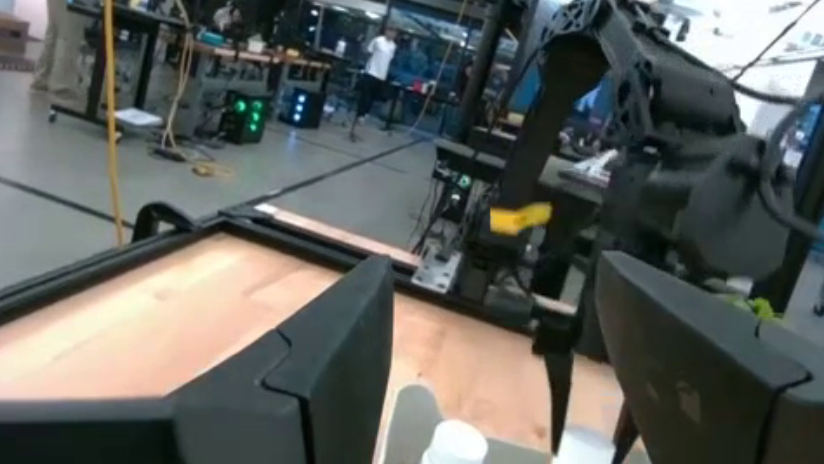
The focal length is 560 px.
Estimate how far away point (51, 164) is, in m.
3.301
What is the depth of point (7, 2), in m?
4.988
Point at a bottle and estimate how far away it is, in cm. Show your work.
Location: (456, 452)
Opposite edges: (428, 450), (485, 450)
Size in the image = 485 - 428 = 57 px
Real size ≈ 3.7 cm
Distance from the camera = focal length * real size / size in the image = 560 * 3.7 / 57 = 36.4 cm
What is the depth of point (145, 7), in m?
4.017
